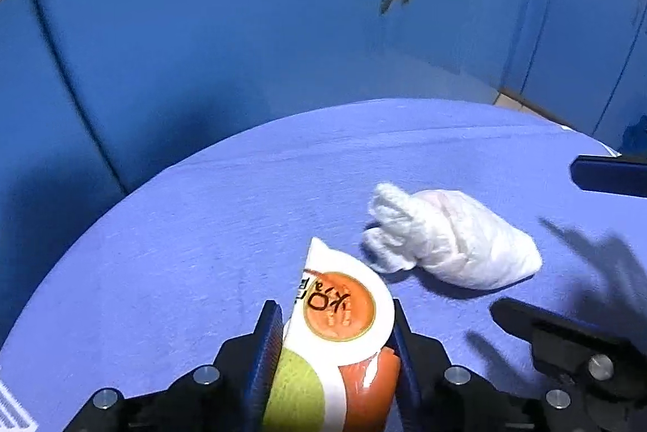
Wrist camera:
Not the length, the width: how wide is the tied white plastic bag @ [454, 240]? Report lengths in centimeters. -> 4 cm.
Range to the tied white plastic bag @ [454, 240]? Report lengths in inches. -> 5 in.
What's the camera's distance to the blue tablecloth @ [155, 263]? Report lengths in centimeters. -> 15 cm.
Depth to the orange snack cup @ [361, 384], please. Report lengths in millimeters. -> 89 mm.
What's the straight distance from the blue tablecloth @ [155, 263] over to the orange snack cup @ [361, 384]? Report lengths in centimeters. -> 11 cm.
